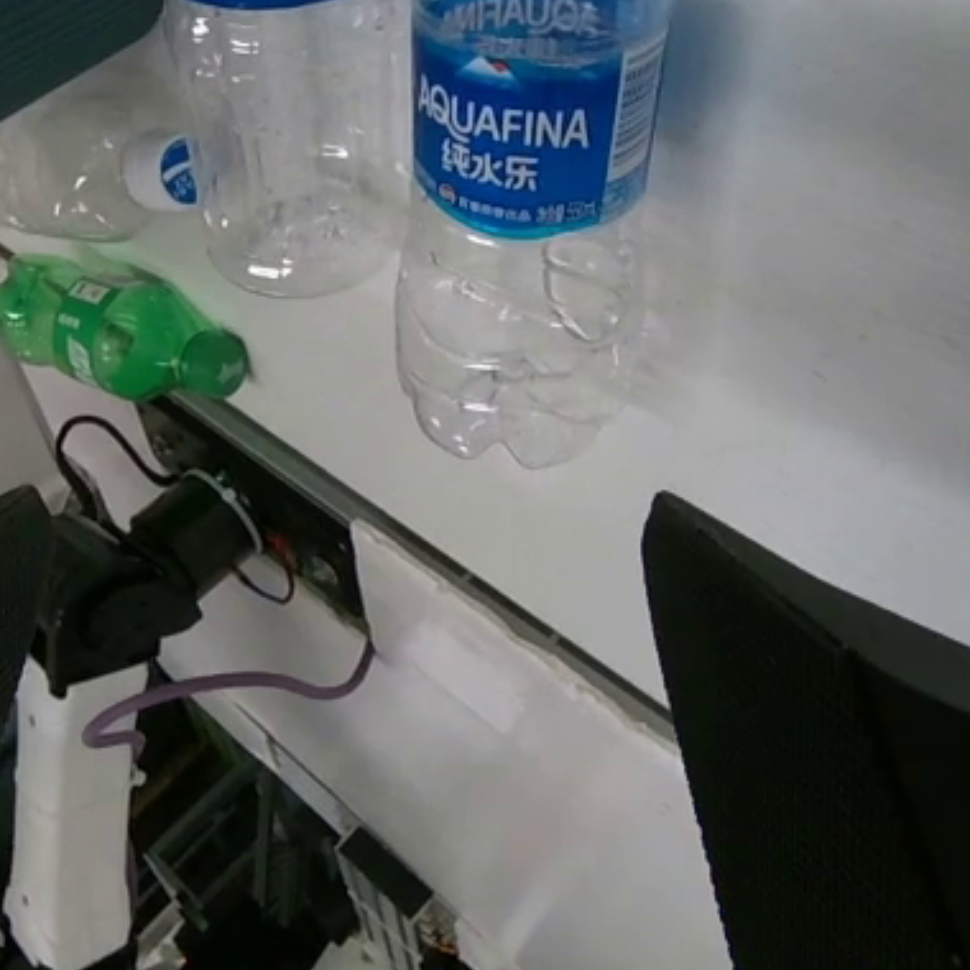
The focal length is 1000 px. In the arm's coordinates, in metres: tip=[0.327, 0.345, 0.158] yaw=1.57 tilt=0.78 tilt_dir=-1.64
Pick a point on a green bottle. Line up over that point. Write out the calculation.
Green bottle: pixel (118, 330)
Going straight down, the gripper lands at: (826, 120)
Gap right in the picture ~ -0.281 m
Gap up in the picture ~ -0.230 m
Picture right, in the arm's axes = (cos(yaw), sin(yaw)) = (cos(1.57), sin(1.57)) = (0.001, 1.000)
Picture up, in the arm's axes = (-sin(yaw), cos(yaw)) = (-1.000, 0.001)
Move = gap right * picture right + gap up * picture up = -0.281 * (0.001, 1.000) + (-0.230) * (-1.000, 0.001) = (0.230, -0.281) m
Goal = tip + move = (0.327, 0.345) + (0.230, -0.281) = (0.557, 0.064) m
Distance to move = sqrt(0.230**2 + (-0.281)**2) = 0.363 m
Lined up before moving (within 0.02 m)? 0.363 >= 0.02, so no
